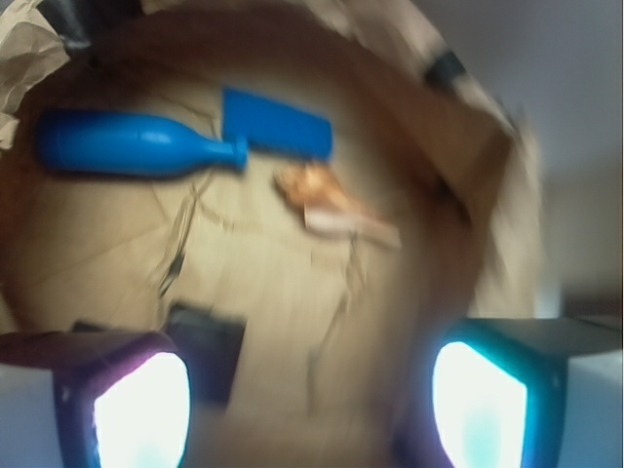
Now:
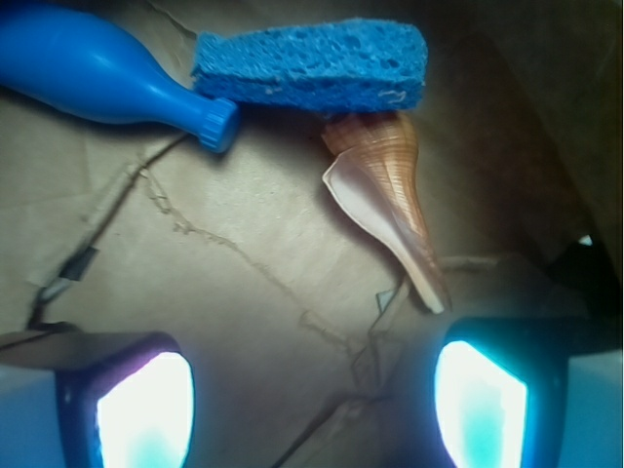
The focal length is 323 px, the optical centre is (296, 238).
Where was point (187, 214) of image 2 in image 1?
[230, 219]
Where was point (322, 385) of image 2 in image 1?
[333, 293]
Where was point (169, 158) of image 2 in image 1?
[209, 189]
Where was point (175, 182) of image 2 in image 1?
[218, 203]
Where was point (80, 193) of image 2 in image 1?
[162, 224]
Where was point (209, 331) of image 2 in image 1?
[263, 281]
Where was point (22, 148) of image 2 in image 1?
[113, 206]
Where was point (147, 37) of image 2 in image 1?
[172, 118]
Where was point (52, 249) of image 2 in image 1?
[155, 261]
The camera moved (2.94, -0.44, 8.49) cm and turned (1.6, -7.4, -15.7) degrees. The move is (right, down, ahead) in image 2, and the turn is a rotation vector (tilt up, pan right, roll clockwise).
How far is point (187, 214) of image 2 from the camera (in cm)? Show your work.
Match in image 1: (230, 219)
Lens distortion: small
Without the rotation = (230, 219) rotated by (-1.6, 7.4, 15.7) degrees = (278, 217)
Parallax in x = 278 − 187 = 91 px
Pixels from centre = 278 − 296 = -18 px
Depth = (focal length × move right − pixels from centre × move ahead) / parallax = (323 × 2.94 − (-18) × 8.49) / 91 = (949.62 − (-152.82)) / 91 = 1102.44 / 91 = 12.1 cm
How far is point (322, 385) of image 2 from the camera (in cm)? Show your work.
Match in image 1: (333, 293)
Lens distortion: small
Without the rotation = (333, 293) rotated by (-1.6, 7.4, 15.7) degrees = (358, 317)
Parallax in y = 317 − 385 = -68 px
Pixels from centre = 317 − 238 = 79 px
Depth = (focal length × move down − pixels from centre × move ahead) / parallax = (323 × (-0.44) − 79 × 8.49) / (-68) = (-142.12 − 670.71) / (-68) = -812.83 / (-68) = 12.0 cm
